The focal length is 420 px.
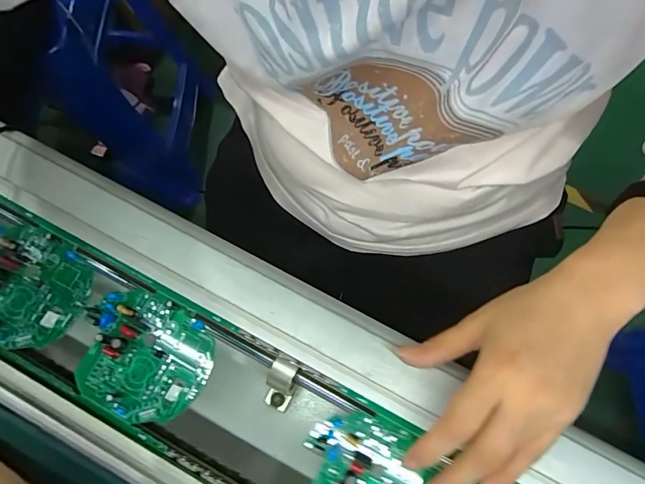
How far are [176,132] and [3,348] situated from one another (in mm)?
838

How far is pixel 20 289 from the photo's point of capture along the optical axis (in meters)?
0.328

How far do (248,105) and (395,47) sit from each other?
0.935 ft

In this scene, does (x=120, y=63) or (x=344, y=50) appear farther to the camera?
(x=120, y=63)

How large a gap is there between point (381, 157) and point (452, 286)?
29.5cm

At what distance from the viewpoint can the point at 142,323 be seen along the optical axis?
311 millimetres

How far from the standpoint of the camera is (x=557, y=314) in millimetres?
233

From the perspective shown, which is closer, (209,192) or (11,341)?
(11,341)

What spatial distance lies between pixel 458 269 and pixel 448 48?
13.82 inches

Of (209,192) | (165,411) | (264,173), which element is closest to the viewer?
(165,411)

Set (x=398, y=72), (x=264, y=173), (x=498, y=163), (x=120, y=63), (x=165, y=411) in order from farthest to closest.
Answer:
(x=120, y=63), (x=264, y=173), (x=498, y=163), (x=165, y=411), (x=398, y=72)

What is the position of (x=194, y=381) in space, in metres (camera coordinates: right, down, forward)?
(-0.086, 0.097, 0.292)

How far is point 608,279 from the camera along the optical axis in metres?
0.241

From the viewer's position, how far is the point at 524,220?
41.6 cm

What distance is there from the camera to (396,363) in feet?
0.889

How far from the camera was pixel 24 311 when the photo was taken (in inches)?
12.67

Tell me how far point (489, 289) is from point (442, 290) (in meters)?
0.059

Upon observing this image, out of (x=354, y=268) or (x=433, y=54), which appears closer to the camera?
(x=433, y=54)

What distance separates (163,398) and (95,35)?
2.530ft

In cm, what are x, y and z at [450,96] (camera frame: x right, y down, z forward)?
(7.2, -7.9, 23.6)

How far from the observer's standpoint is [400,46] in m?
0.236

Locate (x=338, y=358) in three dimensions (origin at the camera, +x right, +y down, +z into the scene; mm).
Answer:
(12, 79, 277)

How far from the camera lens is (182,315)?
310 mm
